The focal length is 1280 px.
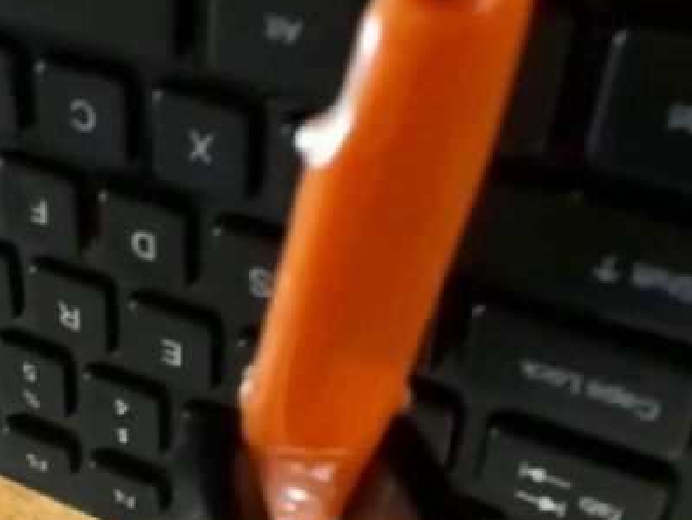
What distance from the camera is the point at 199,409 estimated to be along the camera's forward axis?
0.668 feet

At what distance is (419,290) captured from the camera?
0.462ft

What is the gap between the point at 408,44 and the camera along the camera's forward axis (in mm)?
122

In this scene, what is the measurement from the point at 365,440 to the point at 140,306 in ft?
0.18

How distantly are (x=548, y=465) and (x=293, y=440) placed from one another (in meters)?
0.04

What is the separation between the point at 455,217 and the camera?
13.6 cm

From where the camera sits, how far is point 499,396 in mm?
176

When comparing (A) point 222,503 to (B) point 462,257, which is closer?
(A) point 222,503

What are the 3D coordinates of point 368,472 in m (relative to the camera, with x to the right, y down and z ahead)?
(0.003, 0.027, 0.164)

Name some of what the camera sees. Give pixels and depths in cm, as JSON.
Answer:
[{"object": "spatula", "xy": [396, 170], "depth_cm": 13.0}]

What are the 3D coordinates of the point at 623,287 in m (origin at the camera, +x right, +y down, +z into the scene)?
(0.031, 0.004, 0.160)

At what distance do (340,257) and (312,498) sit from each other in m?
0.04

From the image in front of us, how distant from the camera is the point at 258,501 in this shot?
142mm

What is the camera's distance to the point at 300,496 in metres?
0.16

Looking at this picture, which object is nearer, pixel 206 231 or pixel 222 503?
pixel 222 503

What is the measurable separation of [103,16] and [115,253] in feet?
0.13

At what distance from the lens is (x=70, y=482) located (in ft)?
0.76
